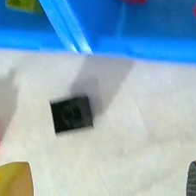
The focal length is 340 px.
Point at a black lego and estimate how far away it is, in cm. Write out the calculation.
Location: (72, 113)
Edge pixels: (52, 117), (90, 109)
Size in the image = √((90 − 52)² + (117 − 109)²) = 39 px
Actual size ≈ 3.6 cm
Depth = focal length × actual size / size in the image = 340 × 3.6 / 39 = 31.4 cm
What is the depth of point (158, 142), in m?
0.298
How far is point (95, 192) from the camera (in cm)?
31.6
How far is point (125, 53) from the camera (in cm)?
26.2
